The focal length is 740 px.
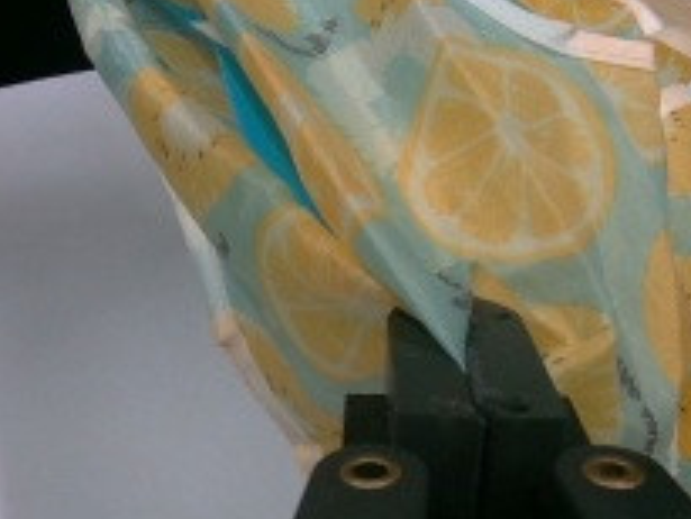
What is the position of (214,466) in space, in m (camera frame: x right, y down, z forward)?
(-0.046, 0.074, 0.259)

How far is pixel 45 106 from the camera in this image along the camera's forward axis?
0.423 meters

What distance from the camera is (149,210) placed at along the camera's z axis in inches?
14.12

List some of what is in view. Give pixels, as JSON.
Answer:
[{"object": "cloth", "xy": [514, 160]}]

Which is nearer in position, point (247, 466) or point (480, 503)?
point (480, 503)

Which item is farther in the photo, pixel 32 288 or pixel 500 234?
pixel 32 288

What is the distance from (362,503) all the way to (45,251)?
0.305m

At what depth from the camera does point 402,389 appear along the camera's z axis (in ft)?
0.276

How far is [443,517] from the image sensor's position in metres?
0.079

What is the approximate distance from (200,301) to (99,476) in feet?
0.286

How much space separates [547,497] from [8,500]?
23.2 centimetres

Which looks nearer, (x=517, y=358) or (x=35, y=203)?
(x=517, y=358)

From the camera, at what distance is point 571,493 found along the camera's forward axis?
0.066 m

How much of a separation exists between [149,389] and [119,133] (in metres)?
0.175

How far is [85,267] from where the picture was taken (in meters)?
0.331

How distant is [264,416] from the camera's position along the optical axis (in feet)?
0.899

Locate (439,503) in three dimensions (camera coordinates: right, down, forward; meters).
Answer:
(0.010, 0.027, 0.079)

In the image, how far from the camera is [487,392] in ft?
0.267
